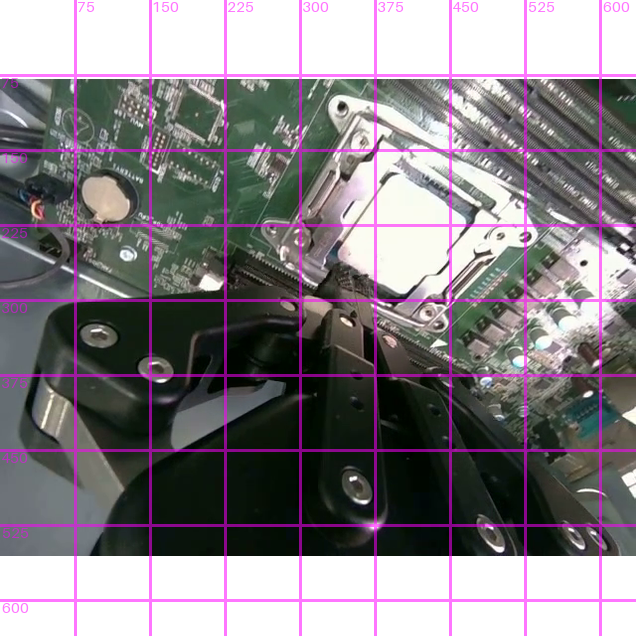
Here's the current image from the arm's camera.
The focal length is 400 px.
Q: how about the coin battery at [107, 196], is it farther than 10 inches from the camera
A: Nope
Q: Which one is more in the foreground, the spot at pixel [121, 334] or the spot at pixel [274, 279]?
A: The spot at pixel [121, 334]
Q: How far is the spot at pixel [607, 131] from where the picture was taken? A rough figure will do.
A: 6 inches
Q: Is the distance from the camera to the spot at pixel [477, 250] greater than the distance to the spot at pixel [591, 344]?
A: Nope
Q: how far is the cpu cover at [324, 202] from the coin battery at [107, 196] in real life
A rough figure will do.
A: 4 inches
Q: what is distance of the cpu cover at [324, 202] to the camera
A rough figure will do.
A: 6 inches
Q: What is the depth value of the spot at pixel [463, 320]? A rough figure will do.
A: 8 inches
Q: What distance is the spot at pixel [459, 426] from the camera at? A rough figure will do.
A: 4 inches
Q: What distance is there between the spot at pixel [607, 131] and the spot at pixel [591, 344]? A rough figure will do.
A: 4 inches
